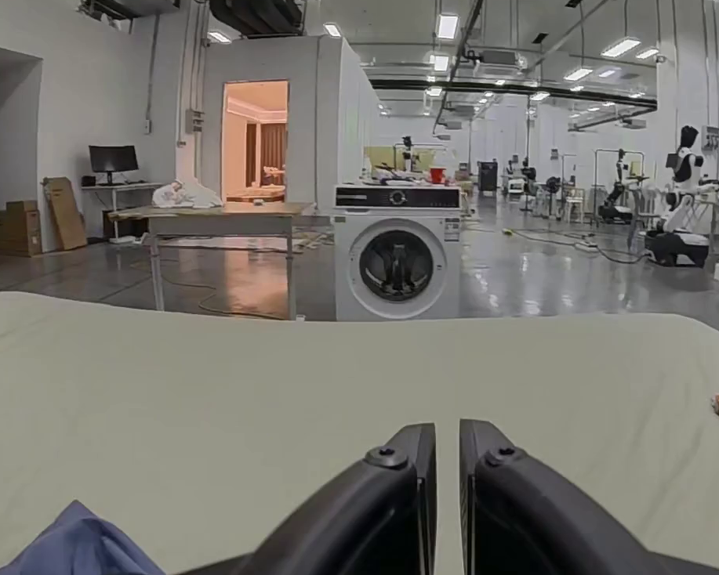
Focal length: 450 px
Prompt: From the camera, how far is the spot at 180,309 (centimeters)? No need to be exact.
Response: About 300 centimeters

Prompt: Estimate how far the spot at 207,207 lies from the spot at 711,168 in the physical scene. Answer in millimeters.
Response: About 7033 millimeters

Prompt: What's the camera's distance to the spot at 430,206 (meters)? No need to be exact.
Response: About 2.00 meters

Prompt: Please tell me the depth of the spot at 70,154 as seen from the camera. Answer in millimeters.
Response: About 5071 millimeters

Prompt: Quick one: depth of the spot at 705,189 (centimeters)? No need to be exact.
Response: About 366 centimeters

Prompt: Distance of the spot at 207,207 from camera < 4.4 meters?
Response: Yes

